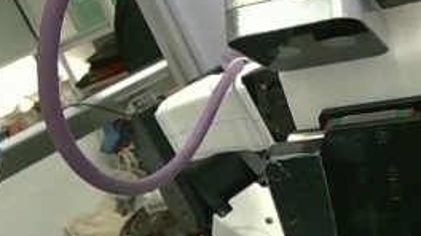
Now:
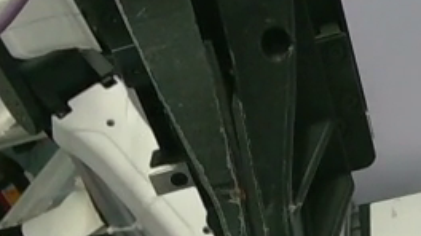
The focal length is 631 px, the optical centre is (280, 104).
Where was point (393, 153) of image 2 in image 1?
out of view
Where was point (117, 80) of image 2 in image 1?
hidden
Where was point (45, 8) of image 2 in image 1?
[225, 106]
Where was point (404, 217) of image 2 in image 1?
out of view
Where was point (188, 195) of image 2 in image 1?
out of view
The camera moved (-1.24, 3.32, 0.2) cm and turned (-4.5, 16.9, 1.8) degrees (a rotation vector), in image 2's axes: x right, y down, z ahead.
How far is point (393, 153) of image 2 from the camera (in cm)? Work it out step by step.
Same point in image 1: out of view, so can't triangulate
Depth by eye: about 79.4 cm
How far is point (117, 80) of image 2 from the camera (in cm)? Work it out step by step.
Same point in image 1: hidden, so can't triangulate
Depth by eye: about 53.0 cm
